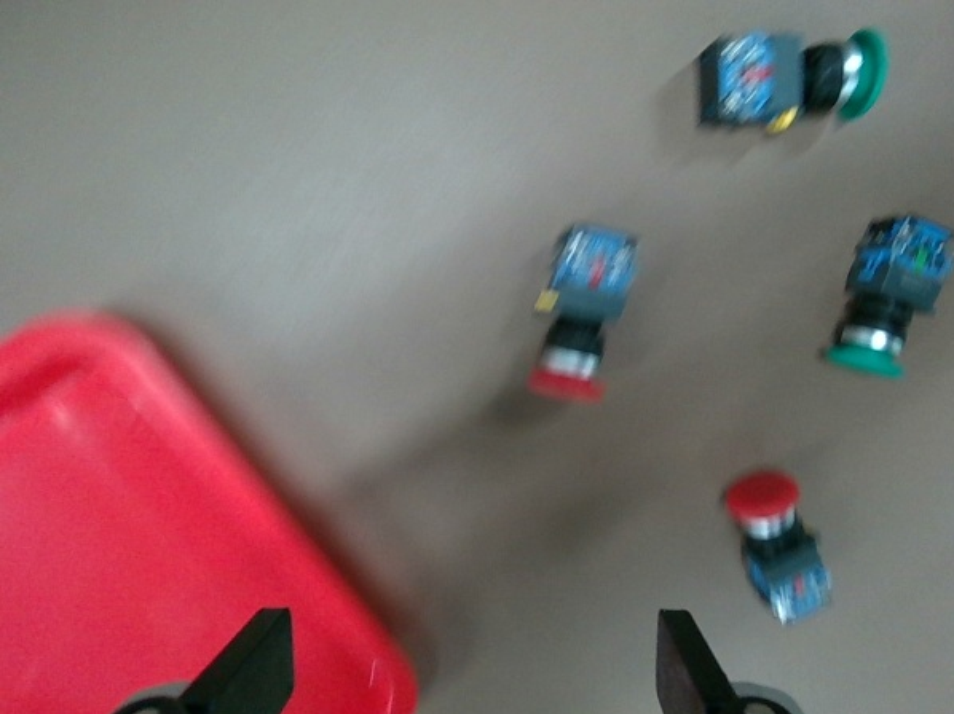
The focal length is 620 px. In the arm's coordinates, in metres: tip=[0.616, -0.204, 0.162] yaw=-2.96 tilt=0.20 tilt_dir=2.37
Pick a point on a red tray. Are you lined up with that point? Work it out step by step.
Red tray: at (147, 542)
Spot straight below the gripper: (458, 433)
Gap right in the image ~ -0.159 m
Gap up in the image ~ -0.046 m
Image right, in the arm's axes = (cos(yaw), sin(yaw)) = (cos(-2.96), sin(-2.96)) = (-0.984, -0.181)
Image up, in the arm's axes = (-sin(yaw), cos(yaw)) = (0.181, -0.984)
Move = gap right * image right + gap up * image up = -0.159 * (-0.984, -0.181) + (-0.046) * (0.181, -0.984) = (0.148, 0.074) m
Goal = tip + move = (0.616, -0.204) + (0.148, 0.074) = (0.764, -0.130) m
Distance to move = sqrt(0.148**2 + 0.074**2) = 0.165 m
Lined up (within 0.02 m)? 0.165 >= 0.02, so no
